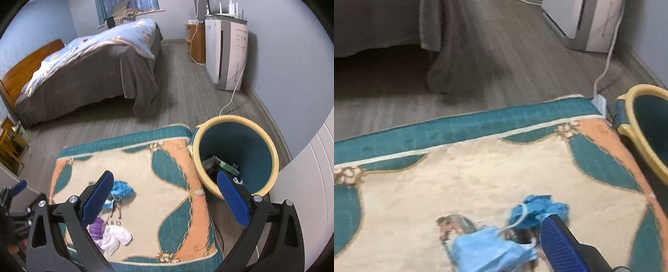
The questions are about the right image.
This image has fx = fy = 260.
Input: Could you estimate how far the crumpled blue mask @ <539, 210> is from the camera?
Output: 10.9 inches
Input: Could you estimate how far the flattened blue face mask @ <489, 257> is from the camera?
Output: 9.6 inches
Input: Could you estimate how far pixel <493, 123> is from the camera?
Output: 15.3 inches
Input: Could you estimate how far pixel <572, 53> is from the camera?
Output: 42.8 inches
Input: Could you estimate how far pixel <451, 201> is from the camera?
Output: 12.2 inches
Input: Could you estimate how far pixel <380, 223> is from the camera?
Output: 10.8 inches
